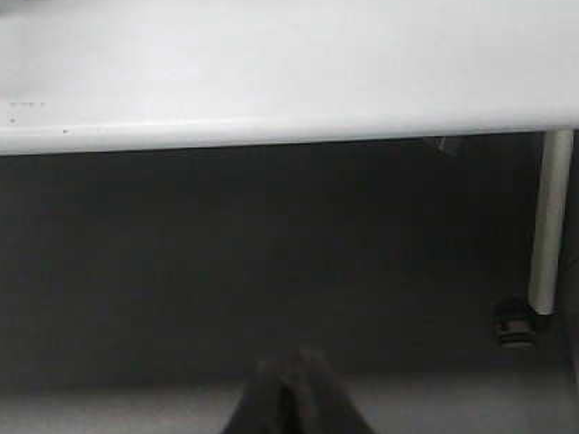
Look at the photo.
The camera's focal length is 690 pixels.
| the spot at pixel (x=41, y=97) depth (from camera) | 417 millimetres |
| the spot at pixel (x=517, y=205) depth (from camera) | 1128 millimetres |
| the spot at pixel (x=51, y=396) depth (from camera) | 1038 millimetres |
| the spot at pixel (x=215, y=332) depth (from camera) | 1065 millimetres |
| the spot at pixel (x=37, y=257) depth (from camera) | 1098 millimetres |
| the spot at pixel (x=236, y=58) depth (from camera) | 428 millimetres |
